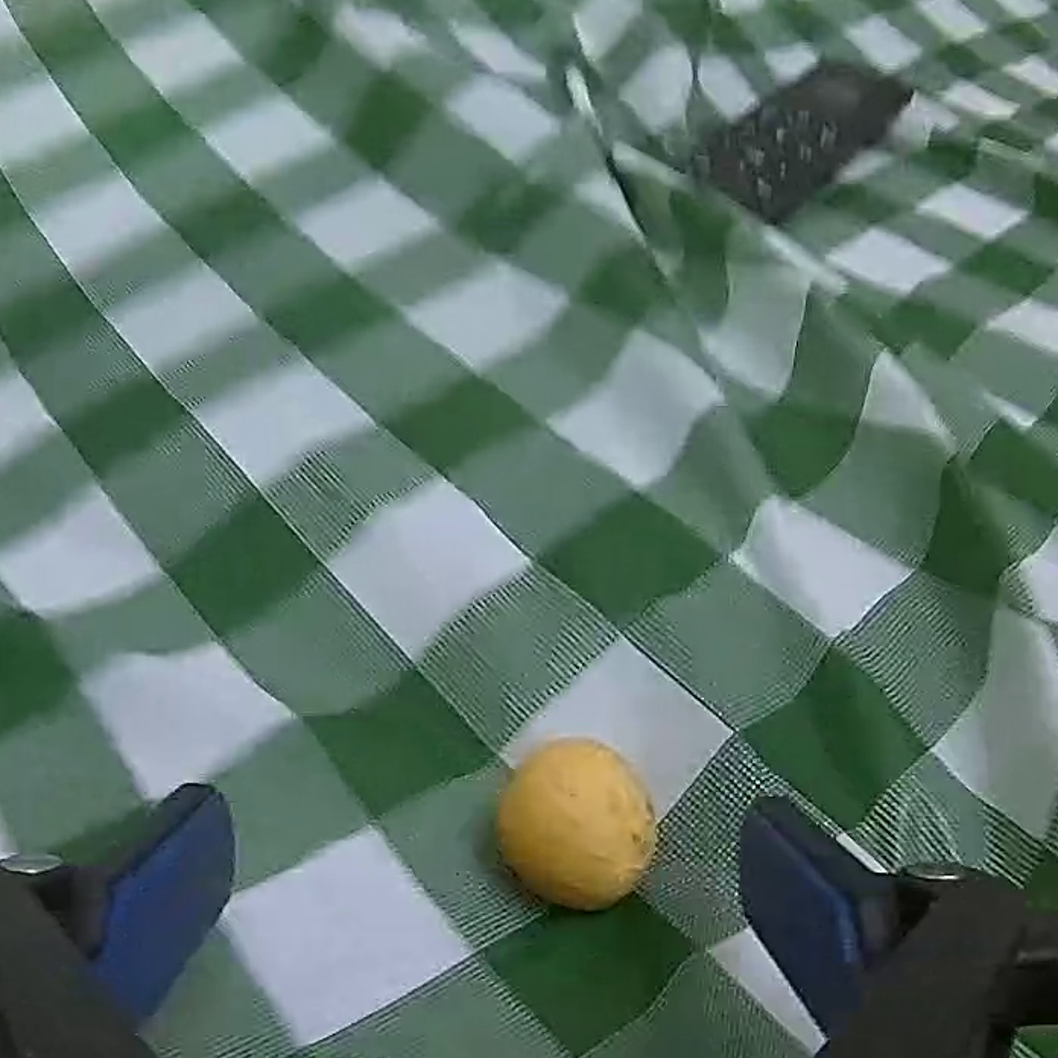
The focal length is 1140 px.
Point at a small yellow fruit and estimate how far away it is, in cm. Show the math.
Pixel: (576, 827)
Opposite edges: (518, 767), (634, 884)
Apparent size = √((634 − 518)² + (884 − 767)²) = 165 px
True size ≈ 2.6 cm
Depth = focal length × true size / apparent size = 1140 × 2.6 / 165 = 18.0 cm
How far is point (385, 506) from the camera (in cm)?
24.3
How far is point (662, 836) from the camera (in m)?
0.179
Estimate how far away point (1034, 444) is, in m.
0.233
